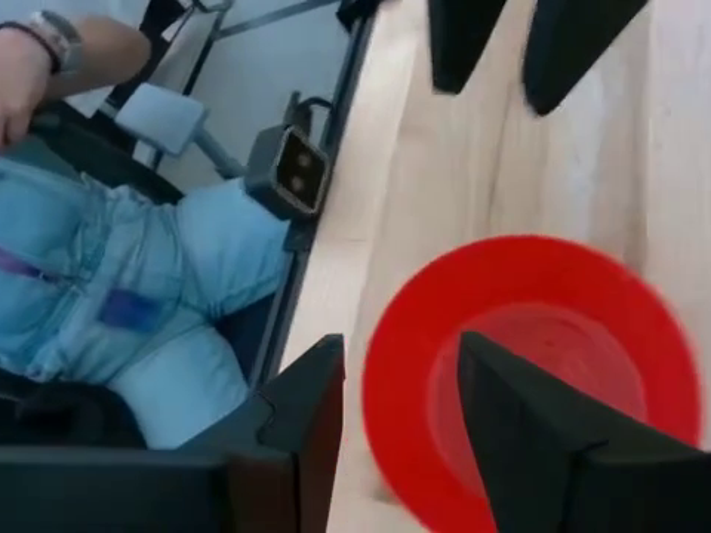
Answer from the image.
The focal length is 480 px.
Prompt: Along the viewing direction, how far away is pixel 582,142 in inches?
Response: 9.7 inches

Prompt: Is pixel 142,25 set back farther from the camera than pixel 316,397?
Response: yes

Prompt: how about pixel 633,262, is it farther than 5 inches from the camera
Response: yes

Prompt: Quick one: depth of pixel 451,320 in inches?
Response: 9.0 inches

Prompt: Hey, which is nearer the camera, pixel 5,268 or pixel 563,468?
Response: pixel 563,468

